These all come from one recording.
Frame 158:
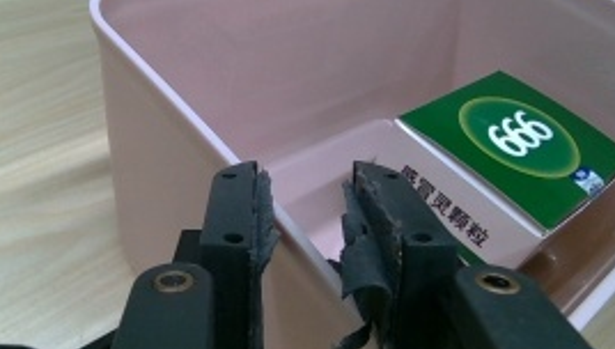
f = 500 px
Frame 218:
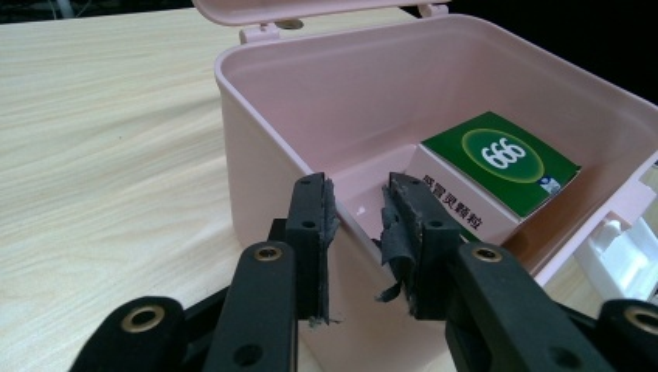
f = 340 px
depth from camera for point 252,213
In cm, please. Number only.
18.5

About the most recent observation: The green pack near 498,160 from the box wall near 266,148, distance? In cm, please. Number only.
16.0

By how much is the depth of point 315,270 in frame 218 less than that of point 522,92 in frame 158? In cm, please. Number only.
17.8

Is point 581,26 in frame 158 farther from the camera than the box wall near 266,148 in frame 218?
Yes

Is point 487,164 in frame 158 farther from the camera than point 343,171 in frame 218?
No

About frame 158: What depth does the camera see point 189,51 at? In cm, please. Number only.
19.9

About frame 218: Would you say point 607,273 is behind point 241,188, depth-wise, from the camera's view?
No

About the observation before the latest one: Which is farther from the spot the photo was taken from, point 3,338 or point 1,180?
point 1,180

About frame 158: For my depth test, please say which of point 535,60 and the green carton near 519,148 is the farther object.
point 535,60

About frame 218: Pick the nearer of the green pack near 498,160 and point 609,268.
point 609,268

